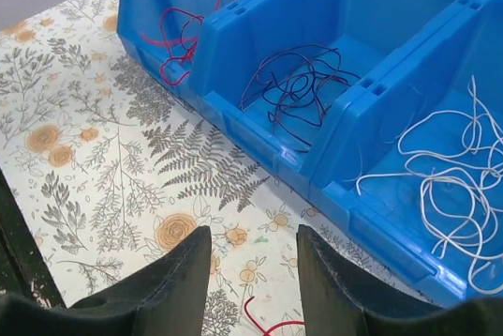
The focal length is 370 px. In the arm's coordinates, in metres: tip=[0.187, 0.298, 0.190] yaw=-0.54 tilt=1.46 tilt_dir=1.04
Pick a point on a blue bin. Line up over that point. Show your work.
Blue bin: at (498, 41)
Going straight down, the gripper lands at: (276, 331)
Offset right in the image ~ 0.217 m
Offset up in the image ~ 0.230 m
Image right, in the arm's axes = (cos(yaw), sin(yaw)) = (cos(-0.54), sin(-0.54)) = (0.858, -0.514)
Image up, in the arm's axes = (-sin(yaw), cos(yaw)) = (0.514, 0.858)
Move = offset right * image right + offset up * image up = 0.217 * (0.858, -0.514) + 0.230 * (0.514, 0.858) = (0.304, 0.086) m
Target = tip + move = (0.187, 0.298) + (0.304, 0.086) = (0.491, 0.384) m
Distance to move = sqrt(0.304**2 + 0.086**2) = 0.316 m
Lined up already (within 0.02 m)? 0.316 >= 0.02, so no
